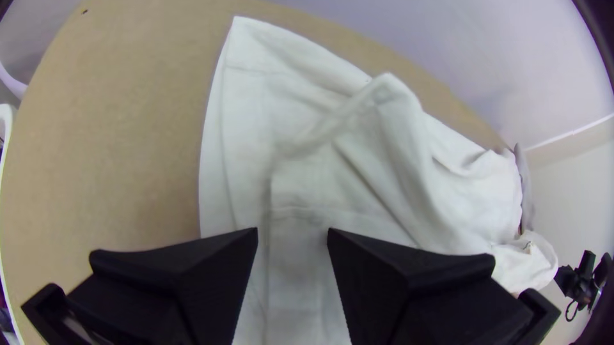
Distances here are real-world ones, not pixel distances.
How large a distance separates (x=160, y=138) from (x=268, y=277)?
10.7 cm

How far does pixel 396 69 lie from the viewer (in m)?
0.22

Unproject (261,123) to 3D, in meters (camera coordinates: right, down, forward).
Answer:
(-0.020, -0.035, 0.142)

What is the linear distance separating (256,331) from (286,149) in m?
0.12

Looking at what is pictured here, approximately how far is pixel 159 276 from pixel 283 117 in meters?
0.13

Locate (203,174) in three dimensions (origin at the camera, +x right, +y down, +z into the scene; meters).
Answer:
(-0.052, -0.002, 0.123)

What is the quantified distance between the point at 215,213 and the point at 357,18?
32.3 cm

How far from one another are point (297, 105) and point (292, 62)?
0.04 metres

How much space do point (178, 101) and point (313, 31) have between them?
14.4cm

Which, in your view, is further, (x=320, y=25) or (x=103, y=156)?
(x=320, y=25)

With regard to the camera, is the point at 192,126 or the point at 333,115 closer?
the point at 192,126

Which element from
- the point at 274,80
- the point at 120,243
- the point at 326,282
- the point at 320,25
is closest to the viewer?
the point at 120,243

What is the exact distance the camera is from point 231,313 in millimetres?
72

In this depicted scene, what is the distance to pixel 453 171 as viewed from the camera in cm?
20.0

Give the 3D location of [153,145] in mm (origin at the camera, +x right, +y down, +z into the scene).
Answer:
(-84, -19, 114)

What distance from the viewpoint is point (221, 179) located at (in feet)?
0.41

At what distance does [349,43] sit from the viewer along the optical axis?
0.20 m

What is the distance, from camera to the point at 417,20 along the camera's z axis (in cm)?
23.3

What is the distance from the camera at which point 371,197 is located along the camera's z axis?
157mm

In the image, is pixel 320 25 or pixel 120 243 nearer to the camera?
pixel 120 243

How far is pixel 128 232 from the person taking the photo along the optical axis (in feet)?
0.33

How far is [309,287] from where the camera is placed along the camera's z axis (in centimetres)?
12.6

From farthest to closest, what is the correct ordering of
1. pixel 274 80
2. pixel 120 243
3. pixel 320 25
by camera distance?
1. pixel 320 25
2. pixel 274 80
3. pixel 120 243
